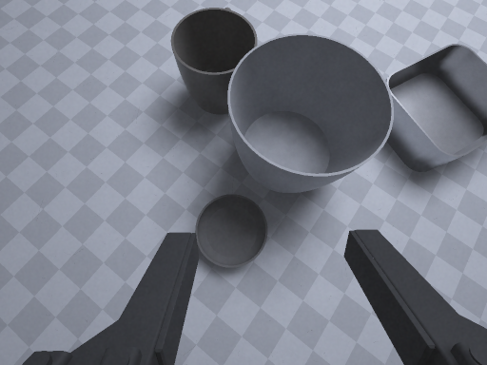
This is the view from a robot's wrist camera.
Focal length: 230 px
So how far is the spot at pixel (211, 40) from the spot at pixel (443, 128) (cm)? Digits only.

35.2

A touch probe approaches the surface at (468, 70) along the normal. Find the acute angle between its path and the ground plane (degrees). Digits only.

0

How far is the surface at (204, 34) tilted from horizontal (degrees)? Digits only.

88

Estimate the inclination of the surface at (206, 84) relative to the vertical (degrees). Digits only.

1

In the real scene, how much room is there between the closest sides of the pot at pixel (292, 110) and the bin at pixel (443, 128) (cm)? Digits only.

6.3

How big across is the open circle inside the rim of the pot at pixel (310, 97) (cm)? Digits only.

14.8

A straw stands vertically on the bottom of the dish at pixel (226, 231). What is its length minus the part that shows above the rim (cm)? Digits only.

1.7

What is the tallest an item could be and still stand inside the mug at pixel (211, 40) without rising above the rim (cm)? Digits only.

8.2

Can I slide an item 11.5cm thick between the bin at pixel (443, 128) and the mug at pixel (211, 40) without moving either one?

yes

